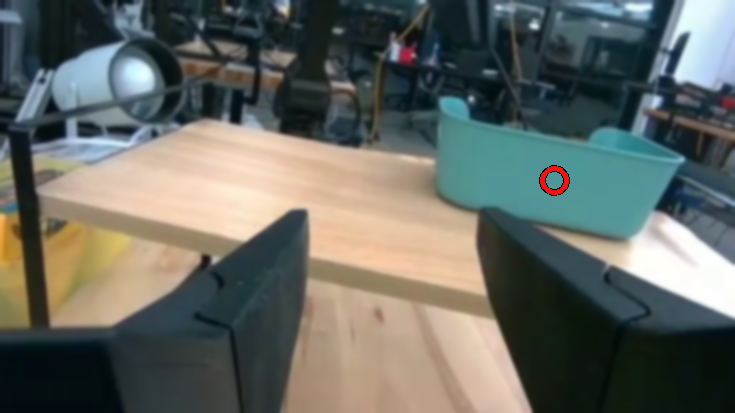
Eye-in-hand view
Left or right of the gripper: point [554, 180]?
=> right
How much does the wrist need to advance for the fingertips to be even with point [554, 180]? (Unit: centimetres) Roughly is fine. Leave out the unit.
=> 17
